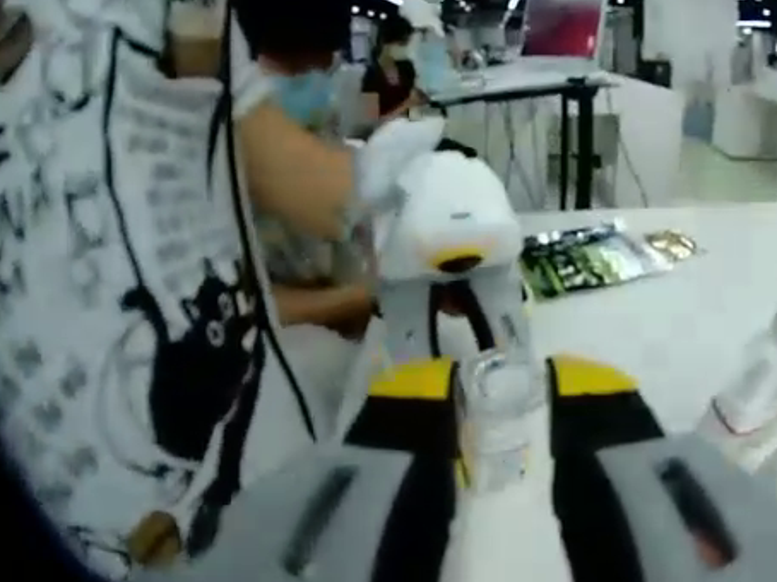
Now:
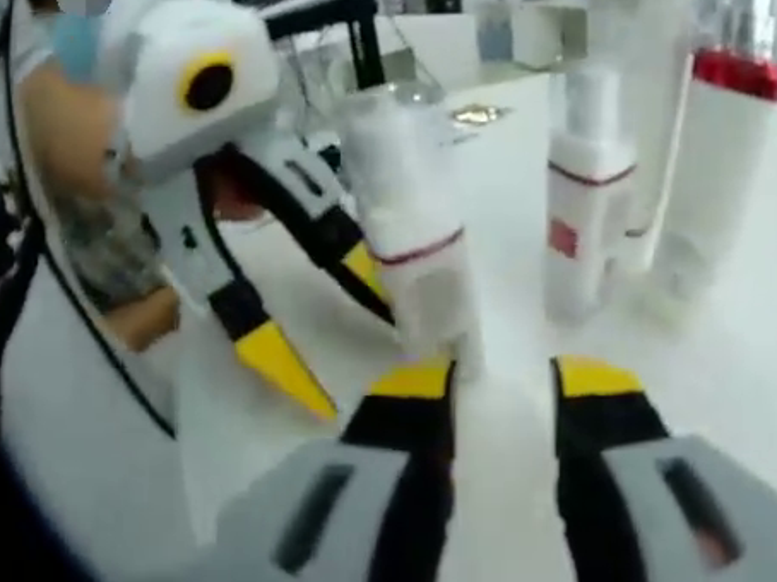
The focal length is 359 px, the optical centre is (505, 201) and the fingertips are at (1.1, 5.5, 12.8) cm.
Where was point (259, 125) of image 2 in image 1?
[488, 275]
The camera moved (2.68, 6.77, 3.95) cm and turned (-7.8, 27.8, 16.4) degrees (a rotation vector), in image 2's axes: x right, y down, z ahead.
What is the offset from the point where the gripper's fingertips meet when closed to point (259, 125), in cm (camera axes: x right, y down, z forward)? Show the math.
Match in image 1: (488, 275)
Lens distortion: too large to triangulate
Depth by eye ~ 14.5 cm
Right of the camera ~ -12.3 cm
Down from the camera ~ -3.8 cm
From the fingertips = (right, down, depth) - fingertips = (-12.3, -3.8, 14.5) - (1.1, 5.5, 12.8) = (-13.4, -9.3, 1.7) cm
Is that point where the fingertips would close? no
